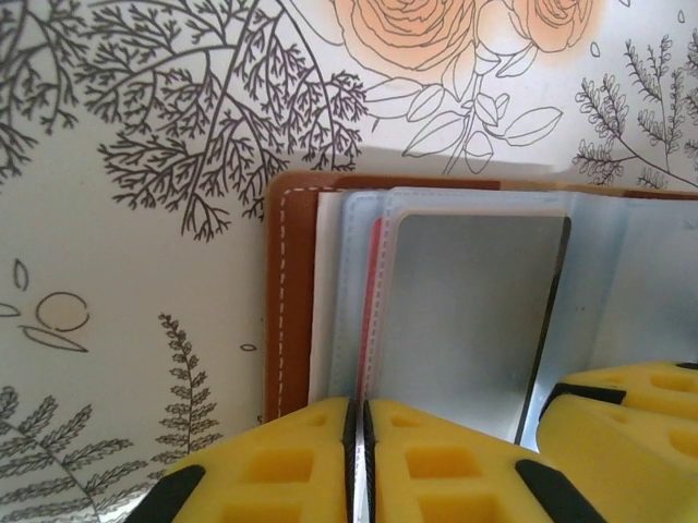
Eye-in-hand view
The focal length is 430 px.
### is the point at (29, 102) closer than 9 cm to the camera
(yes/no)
yes

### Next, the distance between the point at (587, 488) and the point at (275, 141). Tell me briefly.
That's roughly 9.8 cm.

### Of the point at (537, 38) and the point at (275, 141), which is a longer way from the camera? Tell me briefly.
It would be the point at (537, 38).

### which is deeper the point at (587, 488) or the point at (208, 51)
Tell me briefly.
My answer is the point at (587, 488).

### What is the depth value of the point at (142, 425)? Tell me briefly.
Estimated at 8.3 cm.

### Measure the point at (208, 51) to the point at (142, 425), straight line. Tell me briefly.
Close to 7.0 cm.

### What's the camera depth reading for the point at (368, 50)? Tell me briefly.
Maybe 8.3 cm.

